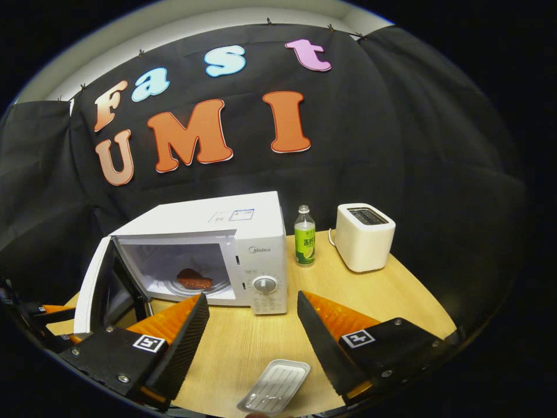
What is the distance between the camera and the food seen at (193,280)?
42.0 cm, roughly.
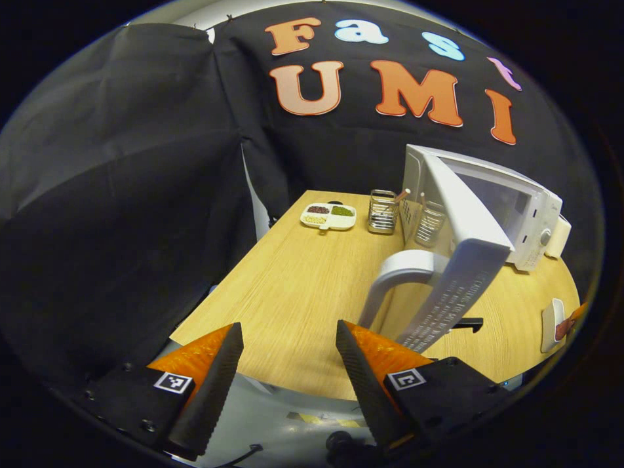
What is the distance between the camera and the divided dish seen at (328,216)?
66.7 cm, roughly.
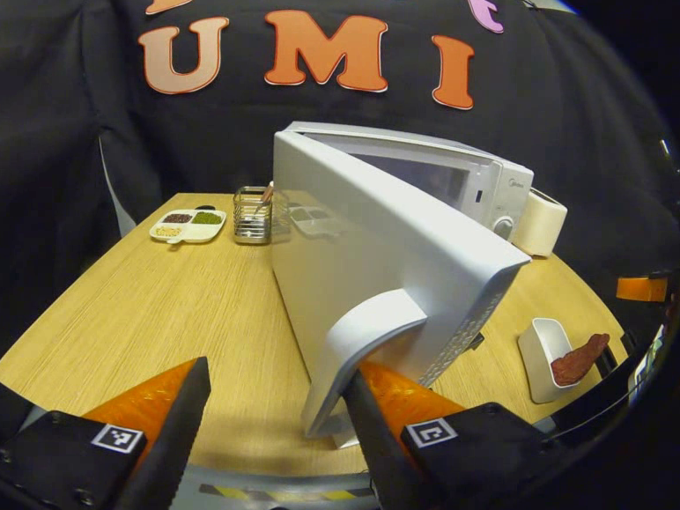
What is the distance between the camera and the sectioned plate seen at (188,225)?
60.1 cm, roughly.
